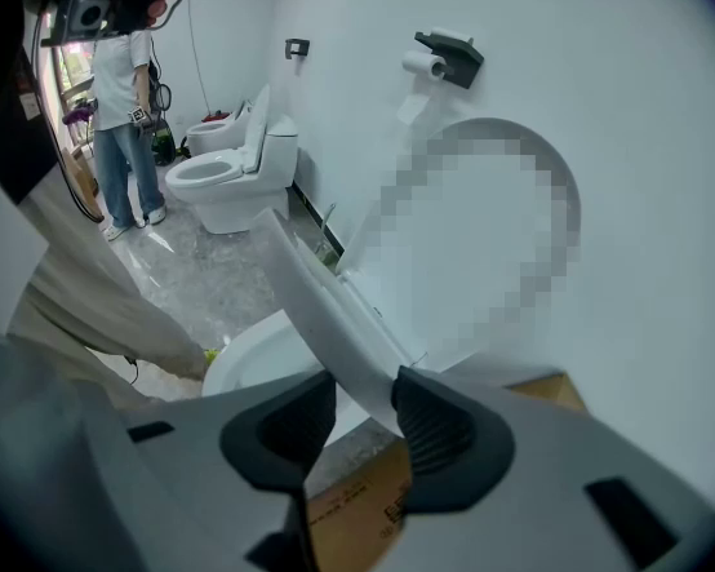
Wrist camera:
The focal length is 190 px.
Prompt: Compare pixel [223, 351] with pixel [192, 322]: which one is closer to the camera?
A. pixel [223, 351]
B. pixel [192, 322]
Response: A. pixel [223, 351]

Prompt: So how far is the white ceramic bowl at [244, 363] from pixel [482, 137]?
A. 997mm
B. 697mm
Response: B. 697mm

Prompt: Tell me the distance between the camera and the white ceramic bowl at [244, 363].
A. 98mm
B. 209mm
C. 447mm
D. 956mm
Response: C. 447mm

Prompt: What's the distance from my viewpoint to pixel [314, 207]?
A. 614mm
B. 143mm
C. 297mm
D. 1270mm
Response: D. 1270mm

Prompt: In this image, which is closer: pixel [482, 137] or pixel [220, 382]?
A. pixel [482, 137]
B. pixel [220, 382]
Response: A. pixel [482, 137]

